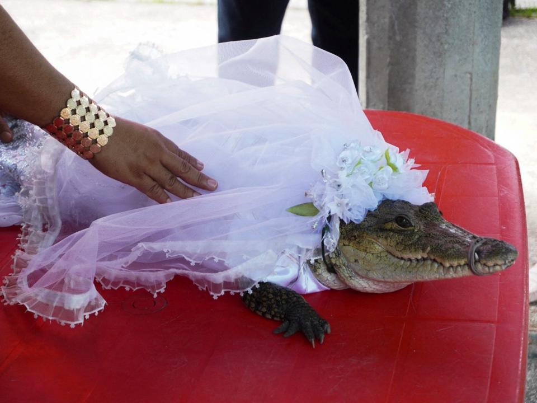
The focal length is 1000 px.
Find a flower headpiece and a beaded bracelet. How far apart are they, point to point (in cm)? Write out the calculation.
Flower headpiece: at (355, 184), depth ≈ 108.4 cm
Beaded bracelet: at (82, 125), depth ≈ 105.2 cm
Gap across the image ≈ 29.7 cm
Depth gap = 108.4 − 105.2 = 3.2 cm
Total distance = √(gap across the image² + depth gap²) = √(29.7² + 3.2²) = 29.9 cm
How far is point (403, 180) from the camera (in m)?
1.110
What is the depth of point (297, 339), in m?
1.052
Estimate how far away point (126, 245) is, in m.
1.126
